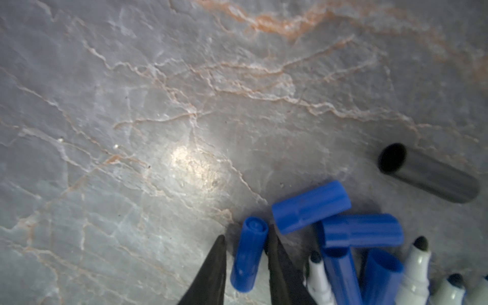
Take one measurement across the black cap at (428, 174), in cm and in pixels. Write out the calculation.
Actual span ~ 1.3 cm
Endpoints: (422, 189), (435, 159)
Apparent span = sqrt((435 - 422)**2 + (189 - 159)**2) = 33 px
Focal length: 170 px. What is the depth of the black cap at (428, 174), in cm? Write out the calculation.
Depth = focal length * actual span / apparent span = 170 * 1.3 / 33 = 6.7 cm
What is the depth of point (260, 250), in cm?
8.7
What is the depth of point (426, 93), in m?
0.074
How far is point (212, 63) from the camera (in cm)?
8.0
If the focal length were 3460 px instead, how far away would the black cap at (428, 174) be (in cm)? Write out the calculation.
Depth = focal length * actual span / apparent span = 3460 * 1.3 / 33 = 136.3 cm
